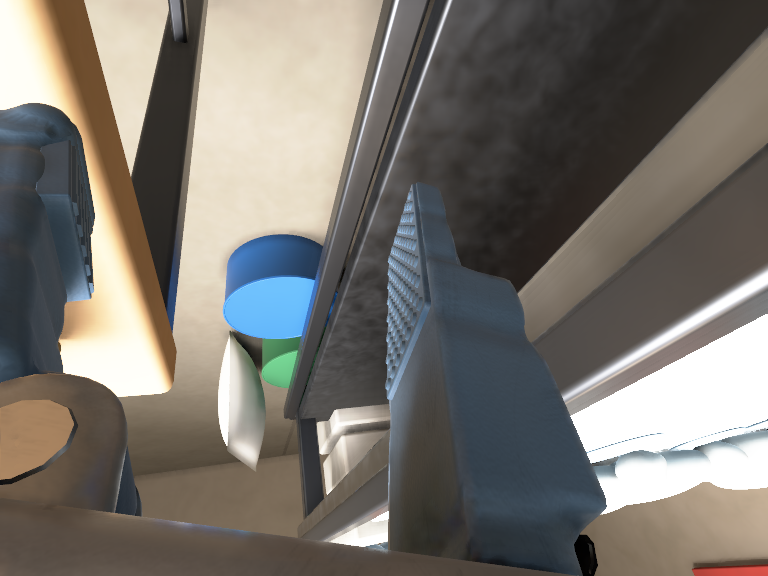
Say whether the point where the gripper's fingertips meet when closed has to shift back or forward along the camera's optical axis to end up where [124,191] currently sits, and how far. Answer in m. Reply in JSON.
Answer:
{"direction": "forward", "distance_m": 0.062}

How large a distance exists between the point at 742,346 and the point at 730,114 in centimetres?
15.7

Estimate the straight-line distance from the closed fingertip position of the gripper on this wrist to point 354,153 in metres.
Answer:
0.72

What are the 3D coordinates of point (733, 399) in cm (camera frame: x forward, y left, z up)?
(46.3, -40.5, -12.9)

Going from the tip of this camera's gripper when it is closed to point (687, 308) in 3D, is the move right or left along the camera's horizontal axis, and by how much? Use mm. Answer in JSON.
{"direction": "right", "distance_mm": 139}

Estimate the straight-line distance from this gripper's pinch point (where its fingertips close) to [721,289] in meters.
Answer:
0.15

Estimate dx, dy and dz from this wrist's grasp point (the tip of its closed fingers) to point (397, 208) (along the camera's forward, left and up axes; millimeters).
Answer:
(748, -25, 154)

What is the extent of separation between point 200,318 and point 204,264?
385 mm

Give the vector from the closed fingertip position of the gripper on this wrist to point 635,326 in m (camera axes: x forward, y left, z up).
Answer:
(0.071, -0.130, -0.044)

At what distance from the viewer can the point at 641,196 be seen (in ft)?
0.85

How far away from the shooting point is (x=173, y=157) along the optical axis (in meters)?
0.46

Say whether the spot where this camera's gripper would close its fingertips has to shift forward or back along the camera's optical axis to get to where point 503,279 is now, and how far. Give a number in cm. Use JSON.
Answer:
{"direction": "back", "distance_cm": 5.2}

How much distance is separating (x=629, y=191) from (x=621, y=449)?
1.632 feet

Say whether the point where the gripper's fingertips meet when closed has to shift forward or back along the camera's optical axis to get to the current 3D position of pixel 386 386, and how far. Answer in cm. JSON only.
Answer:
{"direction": "back", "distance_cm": 4.7}

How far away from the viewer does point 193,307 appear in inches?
66.25

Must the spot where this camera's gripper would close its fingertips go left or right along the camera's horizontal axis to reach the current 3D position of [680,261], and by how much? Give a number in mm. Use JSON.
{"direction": "right", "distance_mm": 138}

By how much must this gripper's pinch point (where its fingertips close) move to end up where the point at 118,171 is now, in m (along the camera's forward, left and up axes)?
(0.052, 0.134, 0.033)

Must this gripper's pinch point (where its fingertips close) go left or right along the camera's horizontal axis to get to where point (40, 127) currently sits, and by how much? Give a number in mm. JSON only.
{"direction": "left", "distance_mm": 86}

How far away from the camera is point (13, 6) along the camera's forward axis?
11.9 centimetres

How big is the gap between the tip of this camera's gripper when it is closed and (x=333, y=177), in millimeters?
1179
